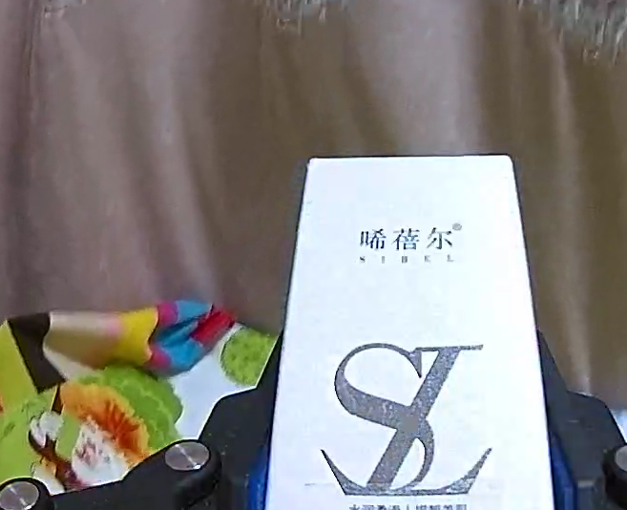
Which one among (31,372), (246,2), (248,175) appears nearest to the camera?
(31,372)

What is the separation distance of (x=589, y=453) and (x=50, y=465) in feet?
1.48

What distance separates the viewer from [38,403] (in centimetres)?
44.4

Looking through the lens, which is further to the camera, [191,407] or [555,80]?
[191,407]

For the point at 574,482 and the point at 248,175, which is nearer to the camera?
the point at 574,482

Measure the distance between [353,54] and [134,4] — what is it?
0.25 metres

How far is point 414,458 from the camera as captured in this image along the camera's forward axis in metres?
0.08

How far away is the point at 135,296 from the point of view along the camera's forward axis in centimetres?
69.5

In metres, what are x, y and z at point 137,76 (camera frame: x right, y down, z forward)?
(-0.198, -0.189, 0.609)

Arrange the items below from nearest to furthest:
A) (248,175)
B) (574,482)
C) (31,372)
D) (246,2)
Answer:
1. (574,482)
2. (31,372)
3. (246,2)
4. (248,175)

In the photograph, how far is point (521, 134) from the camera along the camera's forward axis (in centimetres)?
53.3

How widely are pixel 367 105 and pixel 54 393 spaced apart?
1.279ft

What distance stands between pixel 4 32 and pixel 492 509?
0.74 meters

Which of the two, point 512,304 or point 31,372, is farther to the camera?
point 31,372

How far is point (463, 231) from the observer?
94 millimetres

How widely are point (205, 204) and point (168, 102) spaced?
0.13m

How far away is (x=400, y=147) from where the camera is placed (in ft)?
1.82

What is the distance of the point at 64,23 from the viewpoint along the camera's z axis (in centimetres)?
54.9

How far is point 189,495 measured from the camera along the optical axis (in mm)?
76

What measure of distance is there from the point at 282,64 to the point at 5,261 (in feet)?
1.42

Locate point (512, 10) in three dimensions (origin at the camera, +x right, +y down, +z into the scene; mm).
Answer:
(183, -229, 498)

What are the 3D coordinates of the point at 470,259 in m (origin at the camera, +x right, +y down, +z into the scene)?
(0.025, 0.001, 0.091)

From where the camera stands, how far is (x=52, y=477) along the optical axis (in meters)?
0.42
